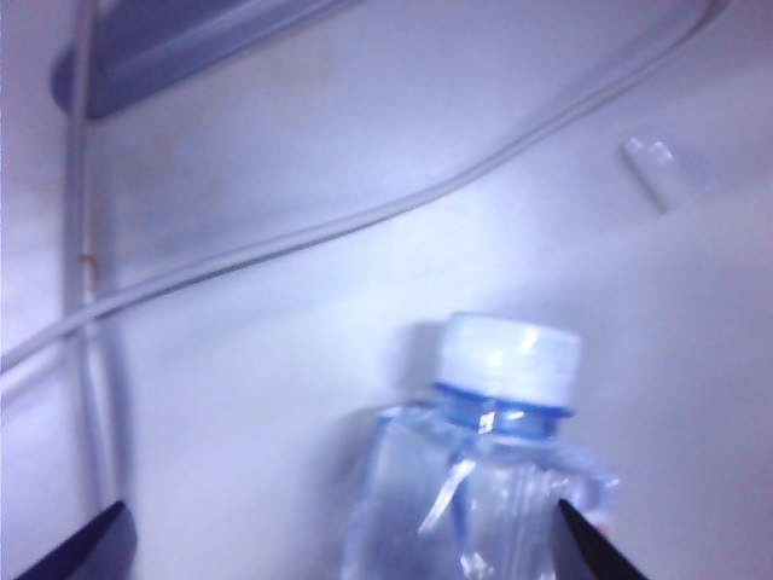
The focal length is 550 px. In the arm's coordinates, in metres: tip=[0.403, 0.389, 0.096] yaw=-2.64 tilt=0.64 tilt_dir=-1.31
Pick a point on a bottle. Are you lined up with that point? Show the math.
Bottle: at (471, 465)
Spot straight below the gripper: (327, 435)
Error right in the picture ≈ 0.029 m
Error up in the picture ≈ 0.001 m
Picture right, in the arm's axes = (cos(yaw), sin(yaw)) = (cos(-2.64), sin(-2.64)) = (-0.877, -0.481)
Picture up, in the arm's axes = (-sin(yaw), cos(yaw)) = (0.481, -0.877)
Move = error right · picture right + error up · picture up = 0.029 · (-0.877, -0.481) + 0.001 · (0.481, -0.877) = (-0.025, -0.015) m
Target = tip + move = (0.403, 0.389) + (-0.025, -0.015) = (0.378, 0.374) m
Distance to move = √((-0.025)² + (-0.015)²) = 0.029 m
Lined up (within 0.02 m)? 0.029 ≥ 0.02, so no
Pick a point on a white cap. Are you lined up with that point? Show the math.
White cap: at (492, 357)
Spot straight below the gripper: (327, 435)
Error right in the picture ≈ 0.034 m
Error up in the picture ≈ 0.025 m
Picture right, in the arm's axes = (cos(yaw), sin(yaw)) = (cos(-2.64), sin(-2.64)) = (-0.877, -0.481)
Picture up, in the arm's axes = (-sin(yaw), cos(yaw)) = (0.481, -0.877)
Move = error right · picture right + error up · picture up = 0.034 · (-0.877, -0.481) + 0.025 · (0.481, -0.877) = (-0.018, -0.038) m
Target = tip + move = (0.403, 0.389) + (-0.018, -0.038) = (0.385, 0.351) m
Distance to move = √((-0.018)² + (-0.038)²) = 0.042 m
Lined up (within 0.02 m)? 0.042 ≥ 0.02, so no
